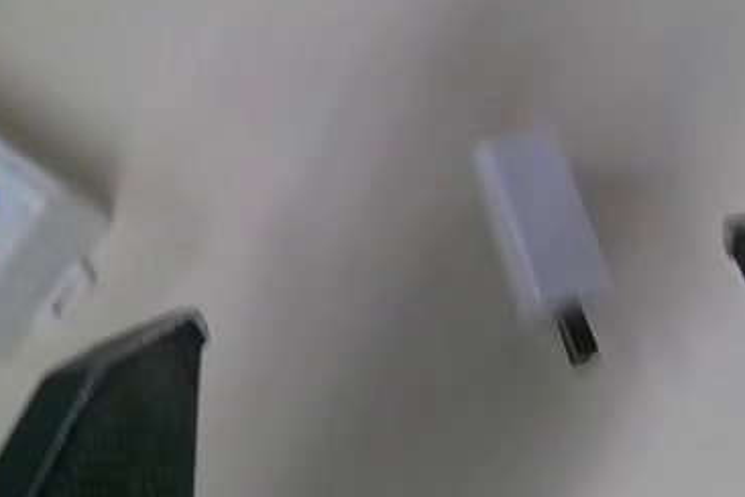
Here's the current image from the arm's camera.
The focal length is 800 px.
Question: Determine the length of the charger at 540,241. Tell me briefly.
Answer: Estimated 6.9 centimetres.

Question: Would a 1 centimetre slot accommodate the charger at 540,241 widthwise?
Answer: no

